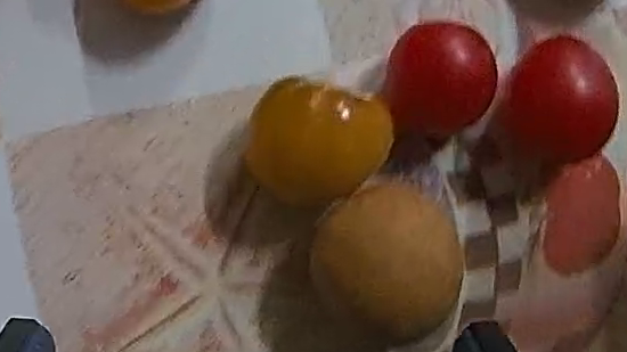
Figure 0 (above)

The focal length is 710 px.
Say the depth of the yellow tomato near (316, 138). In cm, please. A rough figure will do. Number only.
11
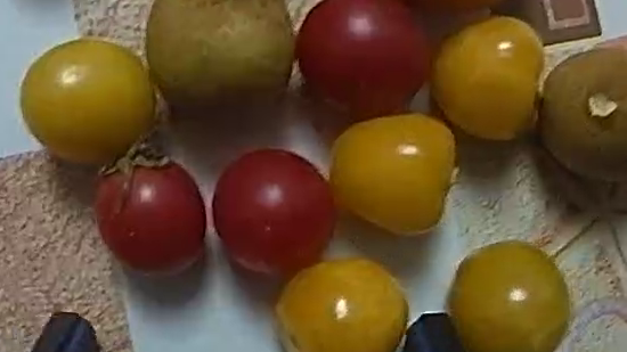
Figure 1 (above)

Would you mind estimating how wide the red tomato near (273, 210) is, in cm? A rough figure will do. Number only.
2
